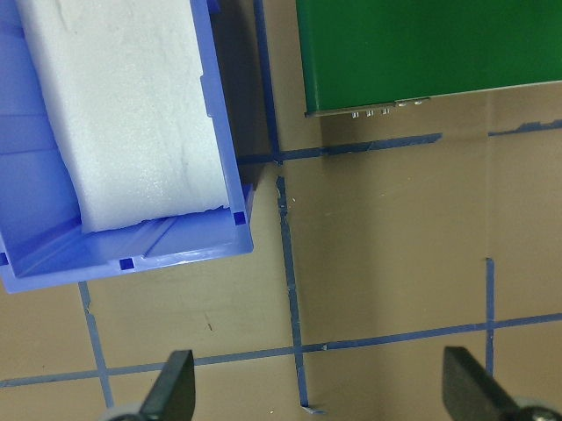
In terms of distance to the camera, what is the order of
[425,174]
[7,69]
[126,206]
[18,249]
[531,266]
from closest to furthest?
[18,249]
[7,69]
[126,206]
[425,174]
[531,266]

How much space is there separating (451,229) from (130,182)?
1.179 ft

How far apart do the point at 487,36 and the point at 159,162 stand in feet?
1.074

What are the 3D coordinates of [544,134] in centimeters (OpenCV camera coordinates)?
(28.4, -8.6, 45.1)

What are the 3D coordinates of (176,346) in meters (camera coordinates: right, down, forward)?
(-0.136, 0.164, 0.497)

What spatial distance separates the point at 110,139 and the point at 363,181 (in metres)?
0.269

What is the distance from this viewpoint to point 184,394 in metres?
0.131

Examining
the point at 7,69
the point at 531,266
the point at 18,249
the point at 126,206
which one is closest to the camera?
the point at 18,249

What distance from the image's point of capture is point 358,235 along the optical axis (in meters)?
0.473

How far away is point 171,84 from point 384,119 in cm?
22.2

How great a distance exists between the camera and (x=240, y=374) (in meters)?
0.512

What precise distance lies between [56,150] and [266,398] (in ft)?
1.251

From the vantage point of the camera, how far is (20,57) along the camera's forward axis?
37.9 centimetres

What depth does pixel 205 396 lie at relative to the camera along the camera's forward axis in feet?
1.698

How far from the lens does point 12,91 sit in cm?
36.1

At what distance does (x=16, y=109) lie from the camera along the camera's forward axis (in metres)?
0.362

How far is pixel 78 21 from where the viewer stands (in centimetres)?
38.2

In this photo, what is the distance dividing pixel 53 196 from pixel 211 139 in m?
0.161

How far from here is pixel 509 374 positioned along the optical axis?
0.532 m

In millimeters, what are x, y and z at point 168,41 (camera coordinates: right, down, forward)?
(-114, -162, 389)

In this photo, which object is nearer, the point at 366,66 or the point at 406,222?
the point at 366,66

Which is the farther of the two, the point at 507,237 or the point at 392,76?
the point at 507,237

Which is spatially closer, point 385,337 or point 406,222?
point 406,222
